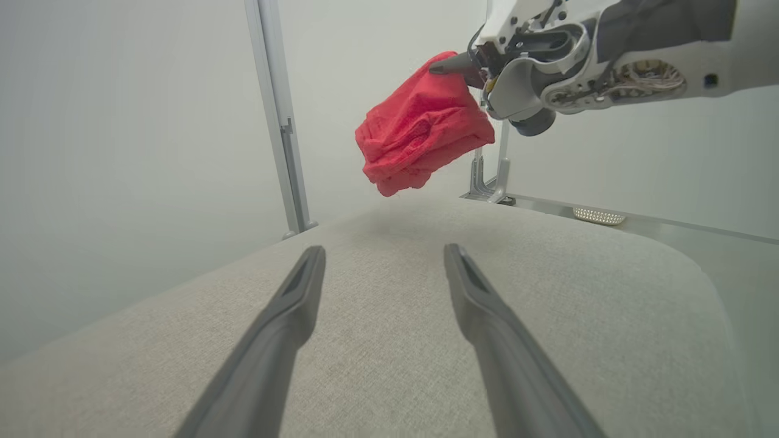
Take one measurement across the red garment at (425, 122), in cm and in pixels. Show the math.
Physical span ≈ 14.5 cm
Edge pixels: (364, 160), (471, 95)
Apparent span = √((471 - 364)² + (160 - 95)²) = 125 px
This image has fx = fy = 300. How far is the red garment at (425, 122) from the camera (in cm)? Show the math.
Distance = focal length · physical span / apparent span = 300 · 14.5 / 125 = 34.8 cm
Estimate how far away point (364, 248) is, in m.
0.366
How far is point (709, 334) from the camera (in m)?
0.229
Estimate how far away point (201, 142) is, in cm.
54.7
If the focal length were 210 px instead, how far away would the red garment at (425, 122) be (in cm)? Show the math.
Distance = focal length · physical span / apparent span = 210 · 14.5 / 125 = 24.4 cm
